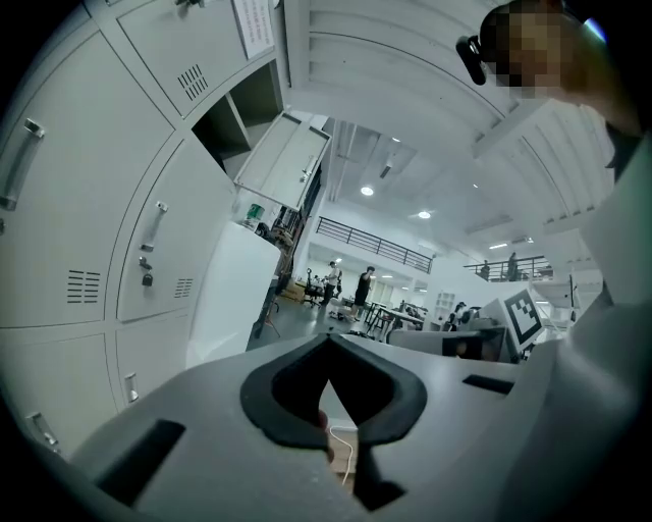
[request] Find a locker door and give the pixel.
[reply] x=283, y=161
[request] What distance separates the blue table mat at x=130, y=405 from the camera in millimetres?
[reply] I can't spot any blue table mat.
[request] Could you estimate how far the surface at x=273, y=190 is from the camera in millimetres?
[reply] The camera is 518 mm from the surface at x=273, y=190.
